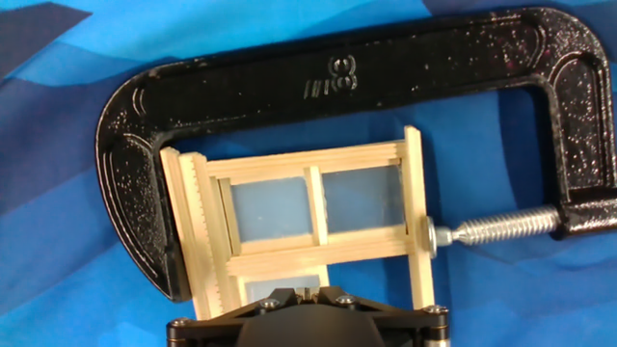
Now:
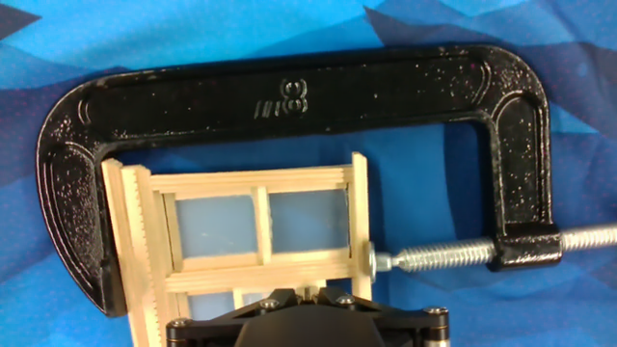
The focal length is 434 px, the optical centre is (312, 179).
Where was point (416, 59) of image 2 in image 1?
[467, 26]
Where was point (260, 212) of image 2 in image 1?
[314, 193]
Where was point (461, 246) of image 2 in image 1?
[523, 215]
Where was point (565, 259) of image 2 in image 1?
out of view
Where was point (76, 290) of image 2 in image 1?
[142, 278]
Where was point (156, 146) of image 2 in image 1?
[211, 133]
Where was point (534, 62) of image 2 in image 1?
[591, 21]
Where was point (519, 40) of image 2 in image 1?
out of view
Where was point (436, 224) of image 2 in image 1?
[495, 194]
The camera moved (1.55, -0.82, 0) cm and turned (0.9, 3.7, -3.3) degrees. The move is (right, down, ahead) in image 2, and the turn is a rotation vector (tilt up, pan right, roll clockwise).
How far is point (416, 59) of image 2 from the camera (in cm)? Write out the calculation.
Same point in image 1: (467, 26)
Lens distortion: small
With the camera's turn undone = (467, 26) rotated by (-0.9, -3.7, 3.3) degrees = (443, 45)
Shift in x = 443 - 416 = 27 px
Pixels from centre = 443 - 312 = 131 px
Depth = (focal length * move right - pixels from centre * move ahead) / shift = (434 * 1.55 - 131 * 0) / 27 = (672.7 - 0) / 27 = 672.7 / 27 = 24.9 cm
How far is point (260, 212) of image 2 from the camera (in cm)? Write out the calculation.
Same point in image 1: (314, 193)
Lens distortion: small
With the camera's turn undone = (314, 193) rotated by (-0.9, -3.7, 3.3) degrees = (285, 199)
Shift in x = 285 - 260 = 25 px
Pixels from centre = 285 - 312 = -27 px
Depth = (focal length * move right - pixels from centre * move ahead) / shift = (434 * 1.55 - (-27) * 0) / 25 = (672.7 - 0) / 25 = 672.7 / 25 = 26.9 cm
